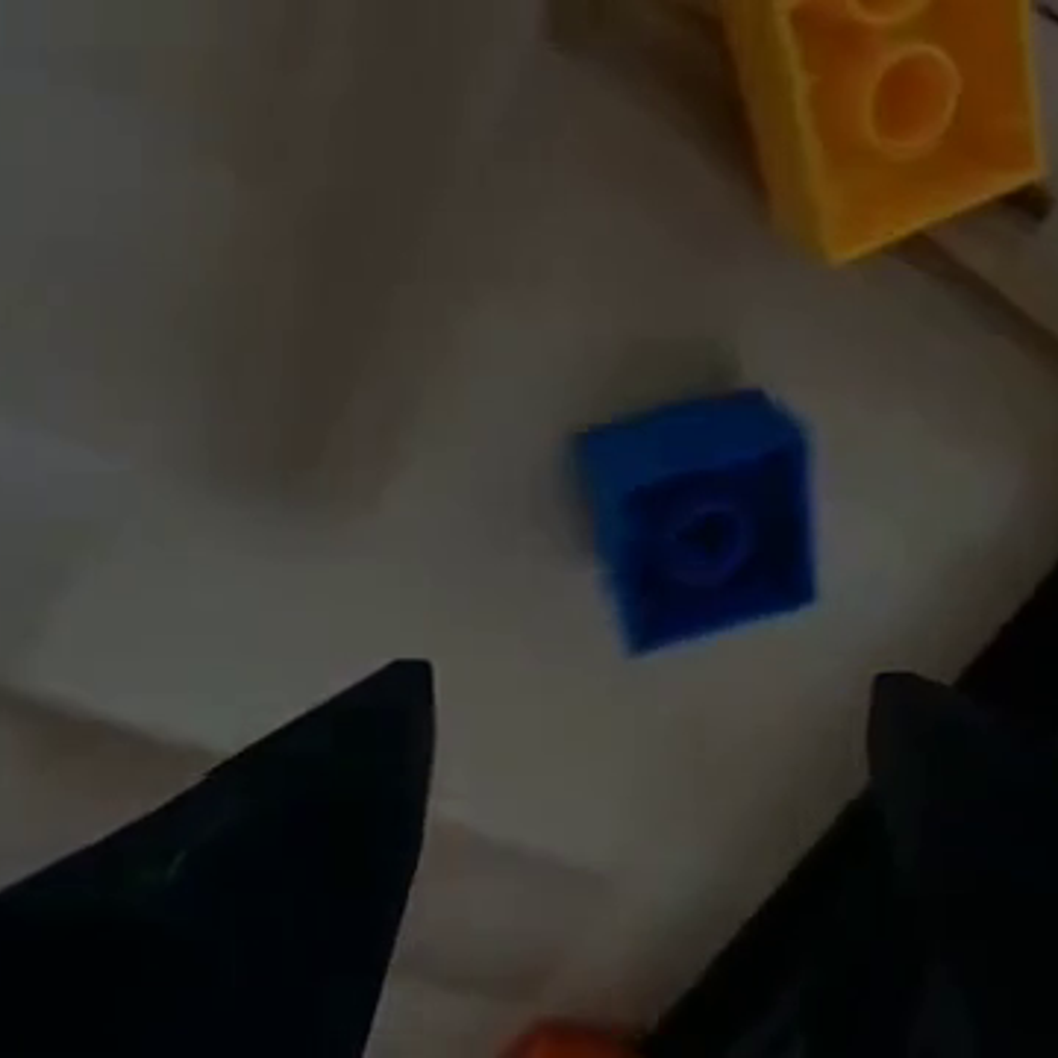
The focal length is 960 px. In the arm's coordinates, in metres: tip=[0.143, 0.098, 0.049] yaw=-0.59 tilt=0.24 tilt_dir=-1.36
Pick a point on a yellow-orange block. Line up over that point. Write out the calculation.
Yellow-orange block: at (889, 83)
Going straight down, the gripper lands at: (595, 520)
Error right in the image ≈ 0.037 m
Error up in the image ≈ 0.060 m
Image right, in the arm's axes = (cos(yaw), sin(yaw)) = (cos(-0.59), sin(-0.59)) = (0.831, -0.556)
Image up, in the arm's axes = (-sin(yaw), cos(yaw)) = (0.556, 0.831)
Move = error right × image right + error up × image up = 0.037 × (0.831, -0.556) + 0.060 × (0.556, 0.831) = (0.064, 0.029) m
New position = tip + move = (0.143, 0.098) + (0.064, 0.029) = (0.207, 0.127) m
Length of the move = √(0.064² + 0.029²) = 0.070 m
Lined up to begin with (within 0.02 m)? 0.070 ≥ 0.02, so no
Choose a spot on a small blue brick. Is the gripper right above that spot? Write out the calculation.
Small blue brick: at (697, 480)
Going straight down, the gripper lands at: (595, 520)
Error right in the image ≈ 0.015 m
Error up in the image ≈ 0.006 m
Image right, in the arm's axes = (cos(yaw), sin(yaw)) = (cos(-0.59), sin(-0.59)) = (0.831, -0.556)
Image up, in the arm's axes = (-sin(yaw), cos(yaw)) = (0.556, 0.831)
Move = error right × image right + error up × image up = 0.015 × (0.831, -0.556) + 0.006 × (0.556, 0.831) = (0.016, -0.003) m
New position = tip + move = (0.143, 0.098) + (0.016, -0.003) = (0.159, 0.095) m
Length of the move = √(0.016² + (-0.003)²) = 0.016 m
Lined up (within 0.02 m)? 0.016 < 0.02, so yes
